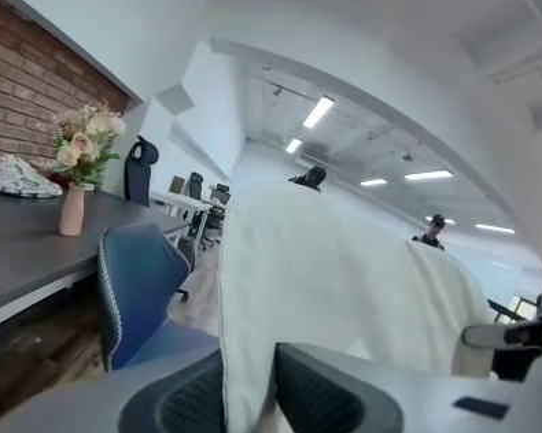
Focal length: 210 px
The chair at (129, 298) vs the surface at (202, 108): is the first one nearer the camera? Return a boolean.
True
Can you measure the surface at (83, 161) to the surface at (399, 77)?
Roughly 2.22 metres
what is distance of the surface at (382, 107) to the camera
Roughly 1.60 metres
